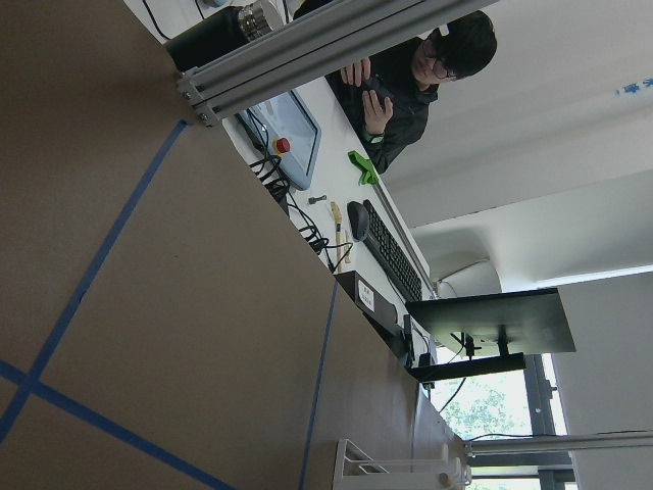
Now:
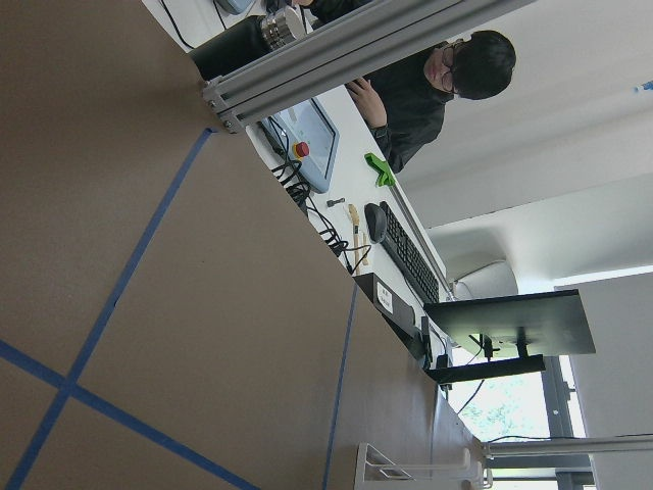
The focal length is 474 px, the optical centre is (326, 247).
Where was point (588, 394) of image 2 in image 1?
[570, 393]
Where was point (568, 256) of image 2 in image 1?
[551, 256]
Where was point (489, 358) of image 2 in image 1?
[470, 357]
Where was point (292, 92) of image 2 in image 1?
[269, 84]
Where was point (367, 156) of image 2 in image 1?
[350, 154]
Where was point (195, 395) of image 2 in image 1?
[166, 393]
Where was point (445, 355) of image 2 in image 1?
[427, 354]
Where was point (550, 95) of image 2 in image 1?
[533, 96]
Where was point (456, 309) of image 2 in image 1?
[438, 308]
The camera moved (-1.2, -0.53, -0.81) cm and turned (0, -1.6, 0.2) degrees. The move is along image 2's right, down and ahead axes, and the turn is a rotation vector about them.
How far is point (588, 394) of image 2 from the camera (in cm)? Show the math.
Match in image 1: (570, 393)
Lens distortion: small
With the camera's turn undone = (570, 393) rotated by (0, 1.6, -0.2) degrees = (588, 394)
Shift in x = 588 − 588 = 0 px, too small to triangulate
Estimated depth ≈ 233.3 cm
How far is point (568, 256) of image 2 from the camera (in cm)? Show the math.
Match in image 1: (551, 256)
Lens distortion: small
With the camera's turn undone = (551, 256) rotated by (0, 1.6, -0.2) degrees = (567, 255)
Shift in x = 567 − 568 = -1 px, too small to triangulate
Estimated depth ≈ 247.7 cm
